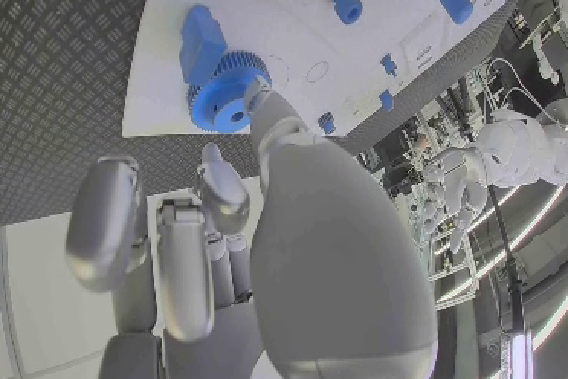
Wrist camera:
**Question:** What's the overall length of the blue block near column 203, row 45 (cm)? Round it. Spell it out.
**Answer:** Three centimetres

**Question:** How far away does the blue block near column 203, row 45 sit from the point where this was shot (cm)? Round it. Spell it out.
**Answer:** Seven centimetres

